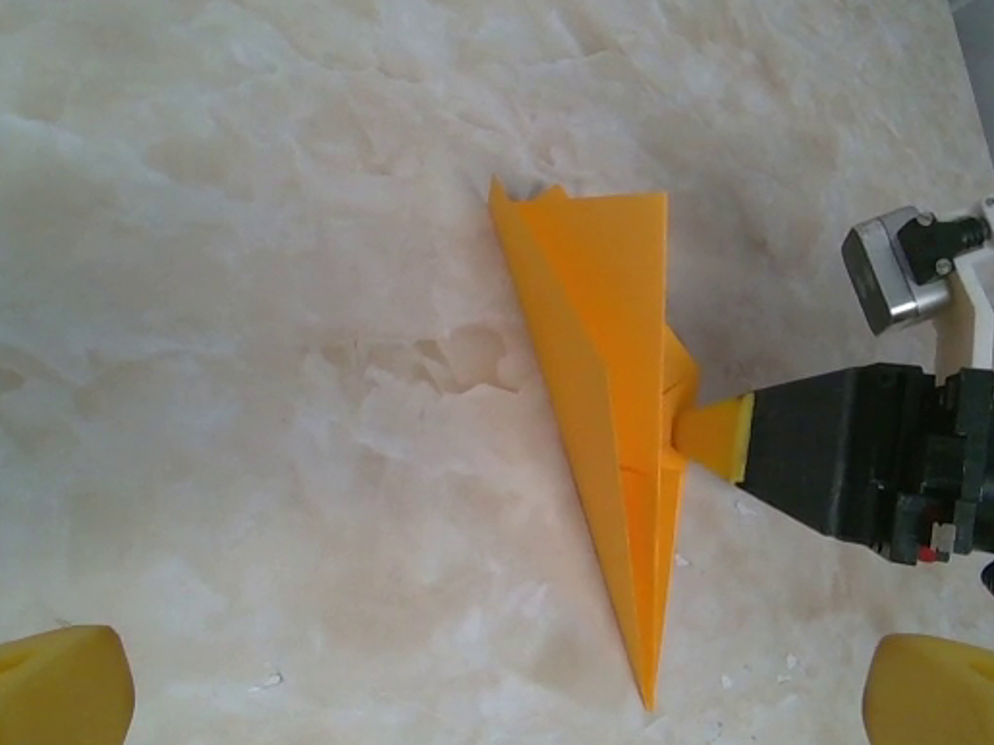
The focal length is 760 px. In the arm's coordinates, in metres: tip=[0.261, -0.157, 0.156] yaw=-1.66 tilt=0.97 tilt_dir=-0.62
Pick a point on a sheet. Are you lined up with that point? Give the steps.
Sheet: at (610, 386)
Going straight down, the gripper lands at: (176, 660)
Gap right in the picture ≈ 0.123 m
Gap up in the picture ≈ 0.092 m
Picture right, in the arm's axes = (cos(yaw), sin(yaw)) = (cos(-1.66), sin(-1.66)) = (-0.089, -0.996)
Picture up, in the arm's axes = (-sin(yaw), cos(yaw)) = (0.996, -0.089)
Move = gap right × picture right + gap up × picture up = 0.123 × (-0.089, -0.996) + 0.092 × (0.996, -0.089) = (0.081, -0.131) m
Target = tip + move = (0.261, -0.157) + (0.081, -0.131) = (0.342, -0.288) m
Length of the move = √(0.081² + (-0.131)²) = 0.154 m
Lined up (within 0.02 m)? 0.154 ≥ 0.02, so no
